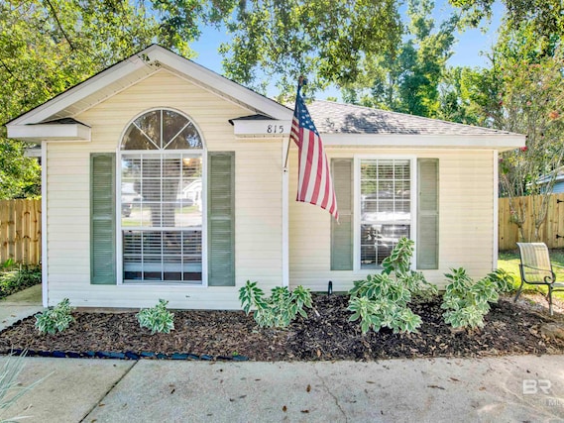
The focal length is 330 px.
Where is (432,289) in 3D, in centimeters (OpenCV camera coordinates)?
(238, 124, 523)

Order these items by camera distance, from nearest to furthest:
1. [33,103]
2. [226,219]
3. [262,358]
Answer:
[262,358] < [226,219] < [33,103]

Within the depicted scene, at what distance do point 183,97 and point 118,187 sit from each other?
174cm

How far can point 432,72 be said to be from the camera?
18999 mm

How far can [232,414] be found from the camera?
2687 millimetres

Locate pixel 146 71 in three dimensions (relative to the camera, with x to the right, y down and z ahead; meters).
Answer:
(-2.09, -2.14, 4.93)

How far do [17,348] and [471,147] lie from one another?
7464mm

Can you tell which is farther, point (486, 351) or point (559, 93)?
point (559, 93)

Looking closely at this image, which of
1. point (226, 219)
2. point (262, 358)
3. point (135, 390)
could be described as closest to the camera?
point (135, 390)

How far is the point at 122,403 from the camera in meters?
2.80

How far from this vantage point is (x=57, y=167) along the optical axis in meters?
5.06

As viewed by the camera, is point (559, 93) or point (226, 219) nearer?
point (226, 219)

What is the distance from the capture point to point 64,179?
507cm

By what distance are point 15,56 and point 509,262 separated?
40.1ft

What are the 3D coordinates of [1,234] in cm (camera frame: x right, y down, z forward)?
(-671, 55, 757)

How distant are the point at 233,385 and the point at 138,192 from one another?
330 cm

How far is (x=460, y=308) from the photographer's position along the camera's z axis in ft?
14.5

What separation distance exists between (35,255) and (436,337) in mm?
8747

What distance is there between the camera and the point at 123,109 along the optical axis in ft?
16.5

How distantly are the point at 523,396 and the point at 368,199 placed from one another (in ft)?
12.0

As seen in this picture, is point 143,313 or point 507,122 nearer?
point 143,313

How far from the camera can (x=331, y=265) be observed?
6037 mm

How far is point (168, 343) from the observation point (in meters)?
3.96
